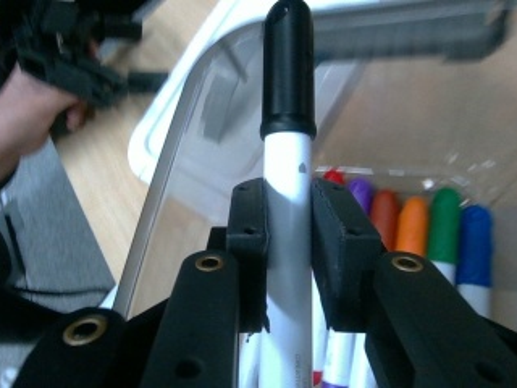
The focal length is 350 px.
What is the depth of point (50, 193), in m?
1.350
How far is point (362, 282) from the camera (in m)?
0.076
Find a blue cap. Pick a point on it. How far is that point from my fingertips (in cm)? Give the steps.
Where the fingertips would meet: at (280, 220), depth ≈ 11.2 cm
Blue cap: at (475, 243), depth ≈ 19.6 cm
Ahead = object depth − fingertip depth = 19.6 − 11.2 = 8.4 cm
Right of the fingertips ≈ 11.7 cm
Down from the fingertips ≈ 1.9 cm
Distance = √(ahead² + right² + down²) = √(8.4² + 11.7² + 1.9²) = 14.5 cm
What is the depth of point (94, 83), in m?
0.310
